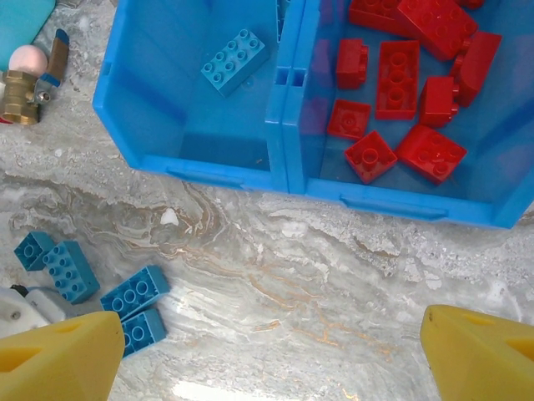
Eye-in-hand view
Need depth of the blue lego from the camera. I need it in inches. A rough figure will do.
around 13 in
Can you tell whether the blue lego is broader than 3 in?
no
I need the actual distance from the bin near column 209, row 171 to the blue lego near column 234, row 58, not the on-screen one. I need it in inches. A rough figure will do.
around 5 in
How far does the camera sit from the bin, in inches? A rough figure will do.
around 11 in
